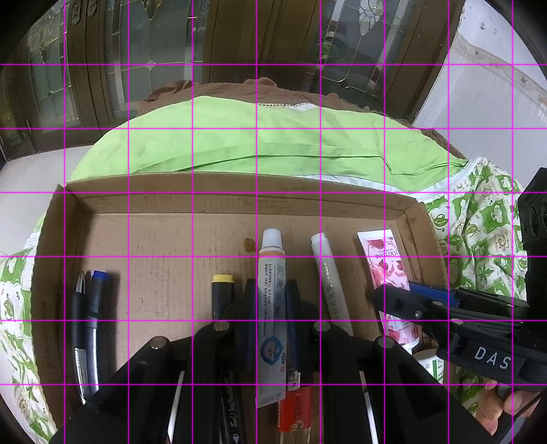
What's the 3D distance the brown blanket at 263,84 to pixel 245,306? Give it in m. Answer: 0.448
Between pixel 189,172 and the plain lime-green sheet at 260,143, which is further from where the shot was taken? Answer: plain lime-green sheet at 260,143
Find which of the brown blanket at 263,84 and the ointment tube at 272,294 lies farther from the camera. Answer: brown blanket
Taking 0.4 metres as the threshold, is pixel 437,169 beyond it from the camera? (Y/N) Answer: N
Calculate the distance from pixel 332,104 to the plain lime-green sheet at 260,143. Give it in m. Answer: 0.303
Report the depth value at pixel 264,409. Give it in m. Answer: 0.096
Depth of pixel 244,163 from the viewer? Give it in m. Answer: 0.156
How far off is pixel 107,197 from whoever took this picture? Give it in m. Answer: 0.114
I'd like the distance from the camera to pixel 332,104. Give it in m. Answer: 0.364
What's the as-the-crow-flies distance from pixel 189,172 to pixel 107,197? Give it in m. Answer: 0.067
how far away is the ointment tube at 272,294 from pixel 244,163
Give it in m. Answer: 0.100
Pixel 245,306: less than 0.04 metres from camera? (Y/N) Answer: N
